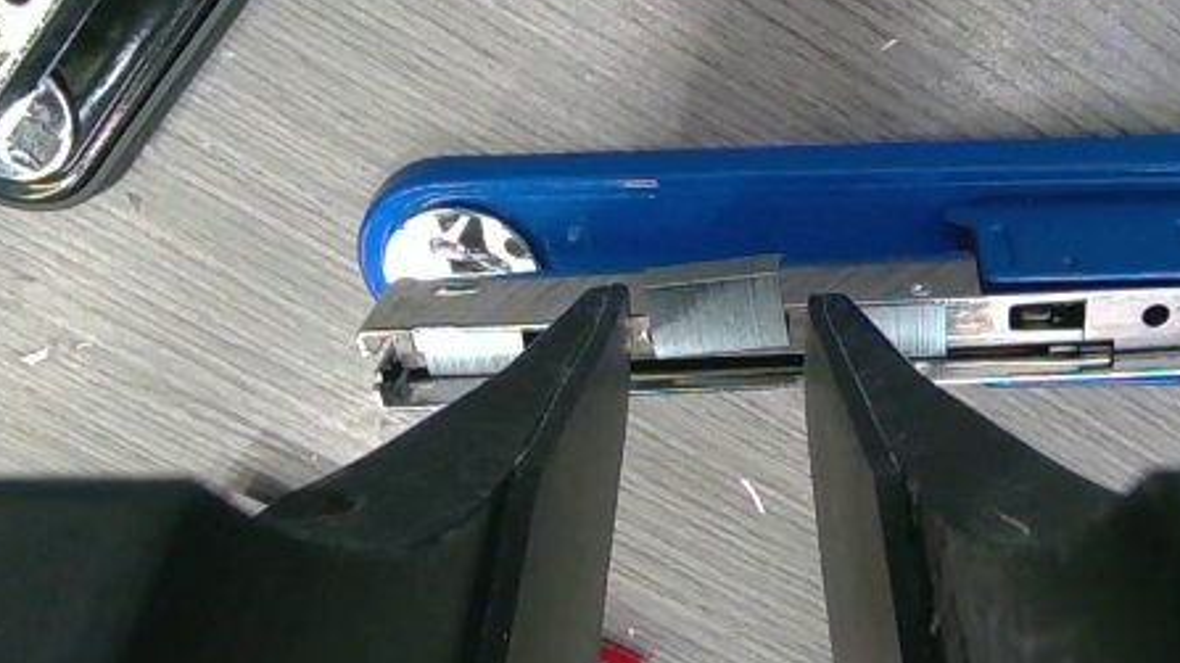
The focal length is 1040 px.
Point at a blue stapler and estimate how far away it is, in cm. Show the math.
Position in the image: (1117, 257)
Endpoints: (972, 144), (978, 382)
Apparent size = sqrt((978 - 972)^2 + (382 - 144)^2) = 238 px
Actual size: about 3.7 cm
Distance from the camera = focal length * actual size / apparent size = 1040 * 3.7 / 238 = 16.2 cm
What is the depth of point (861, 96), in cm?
16.8
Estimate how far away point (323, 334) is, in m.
0.201
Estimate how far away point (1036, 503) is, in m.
0.074
